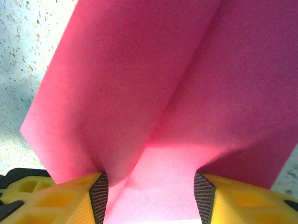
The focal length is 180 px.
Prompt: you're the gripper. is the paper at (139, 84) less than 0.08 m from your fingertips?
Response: Yes

